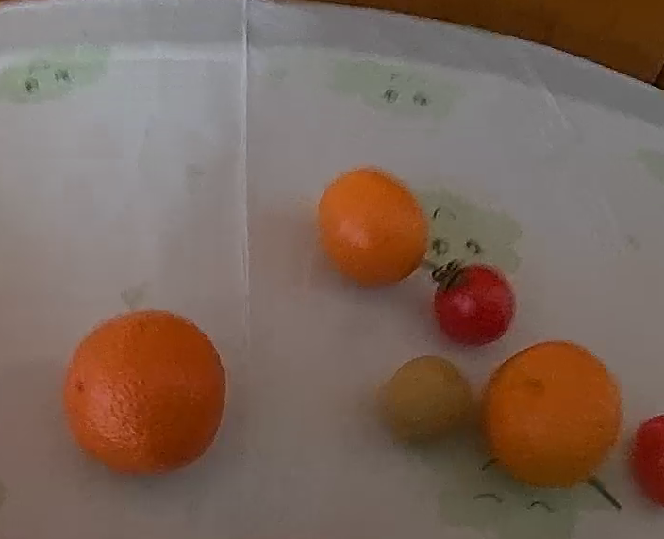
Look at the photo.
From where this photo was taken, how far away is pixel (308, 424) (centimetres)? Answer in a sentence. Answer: From where the picture was taken, pixel (308, 424) is about 15.5 centimetres away.
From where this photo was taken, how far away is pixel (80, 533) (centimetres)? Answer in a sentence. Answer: From where the picture was taken, pixel (80, 533) is about 12.2 centimetres away.
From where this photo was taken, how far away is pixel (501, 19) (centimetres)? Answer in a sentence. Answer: From where the picture was taken, pixel (501, 19) is about 36.4 centimetres away.
